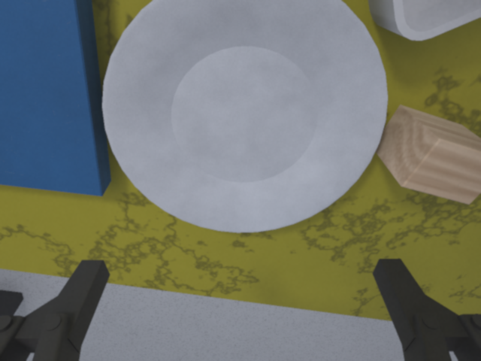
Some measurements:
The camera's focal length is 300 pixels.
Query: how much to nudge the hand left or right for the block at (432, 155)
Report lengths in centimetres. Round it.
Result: Right by 12 cm.
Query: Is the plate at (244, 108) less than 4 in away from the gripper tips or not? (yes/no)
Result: No.
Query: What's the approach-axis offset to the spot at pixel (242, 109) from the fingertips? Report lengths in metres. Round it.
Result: 0.13 m.
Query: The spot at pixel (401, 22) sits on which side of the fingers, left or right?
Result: Right.
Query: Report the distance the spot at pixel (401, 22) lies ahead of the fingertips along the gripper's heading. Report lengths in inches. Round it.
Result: 4 in.
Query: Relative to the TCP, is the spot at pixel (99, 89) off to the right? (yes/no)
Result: No.
